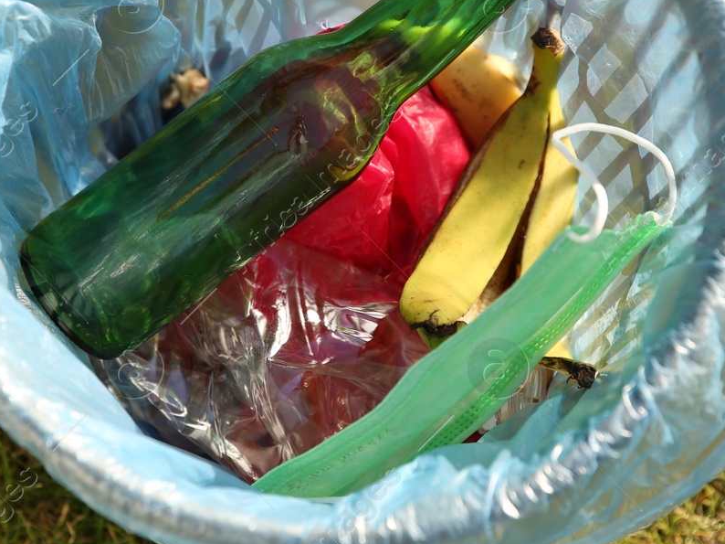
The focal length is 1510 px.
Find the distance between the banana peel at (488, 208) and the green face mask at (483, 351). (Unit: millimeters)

Roughly 77 millimetres.

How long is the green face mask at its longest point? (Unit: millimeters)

Roughly 164 millimetres.

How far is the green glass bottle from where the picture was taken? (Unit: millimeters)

Roughly 553 millimetres.

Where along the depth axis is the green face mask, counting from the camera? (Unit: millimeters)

Roughly 503 millimetres.

